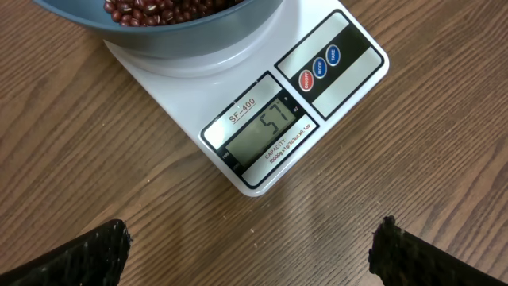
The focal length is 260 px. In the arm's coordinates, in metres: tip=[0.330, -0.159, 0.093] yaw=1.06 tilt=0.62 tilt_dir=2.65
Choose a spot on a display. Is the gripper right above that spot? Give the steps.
Display: at (275, 117)
Where the gripper would land: (255, 210)
Gap right in the image ≈ 0.013 m
Gap up in the image ≈ 0.066 m
Image right, in the arm's axes = (cos(yaw), sin(yaw)) = (cos(1.06), sin(1.06)) = (0.489, 0.872)
Image up, in the arm's axes = (-sin(yaw), cos(yaw)) = (-0.872, 0.489)
Move = gap right × image right + gap up × image up = 0.013 × (0.489, 0.872) + 0.066 × (-0.872, 0.489) = (-0.051, 0.044) m
New position = tip + move = (0.330, -0.159) + (-0.051, 0.044) = (0.279, -0.115) m
Distance to move = √((-0.051)² + 0.044²) = 0.067 m
Lined up (within 0.02 m)? 0.067 ≥ 0.02, so no
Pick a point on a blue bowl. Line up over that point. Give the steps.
Blue bowl: at (200, 36)
Where the gripper would land: (255, 210)
Gap right in the image ≈ -0.027 m
Gap up in the image ≈ 0.087 m
Image right, in the arm's axes = (cos(yaw), sin(yaw)) = (cos(1.06), sin(1.06)) = (0.489, 0.872)
Image up, in the arm's axes = (-sin(yaw), cos(yaw)) = (-0.872, 0.489)
Move = gap right × image right + gap up × image up = -0.027 × (0.489, 0.872) + 0.087 × (-0.872, 0.489) = (-0.089, 0.019) m
New position = tip + move = (0.330, -0.159) + (-0.089, 0.019) = (0.241, -0.140) m
Distance to move = √((-0.089)² + 0.019²) = 0.091 m
Already lined up (within 0.02 m)? 0.091 ≥ 0.02, so no
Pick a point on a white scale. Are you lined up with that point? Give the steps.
White scale: at (256, 98)
Where the gripper would land: (255, 210)
Gap right in the image ≈ 0.000 m
Gap up in the image ≈ 0.079 m
Image right, in the arm's axes = (cos(yaw), sin(yaw)) = (cos(1.06), sin(1.06)) = (0.489, 0.872)
Image up, in the arm's axes = (-sin(yaw), cos(yaw)) = (-0.872, 0.489)
Move = gap right × image right + gap up × image up = 0.000 × (0.489, 0.872) + 0.079 × (-0.872, 0.489) = (-0.069, 0.039) m
New position = tip + move = (0.330, -0.159) + (-0.069, 0.039) = (0.261, -0.120) m
Distance to move = √((-0.069)² + 0.039²) = 0.079 m
Lined up (within 0.02 m)? 0.079 ≥ 0.02, so no
